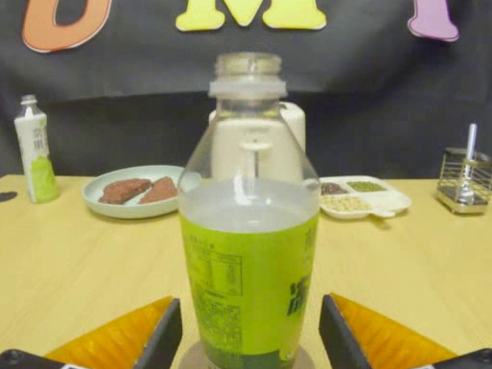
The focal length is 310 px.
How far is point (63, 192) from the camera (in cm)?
53.1
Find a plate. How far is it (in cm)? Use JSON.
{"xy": [128, 211], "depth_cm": 40.7}
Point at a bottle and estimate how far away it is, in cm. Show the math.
Position in the image: (248, 182)
Endpoints: (180, 222), (316, 222)
Size in pixels = 316 - 180 = 136 px
Actual size ~ 5.4 cm
Depth = focal length * actual size / size in pixels = 310 * 5.4 / 136 = 12.3 cm
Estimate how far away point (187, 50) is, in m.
0.603
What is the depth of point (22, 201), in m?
0.464
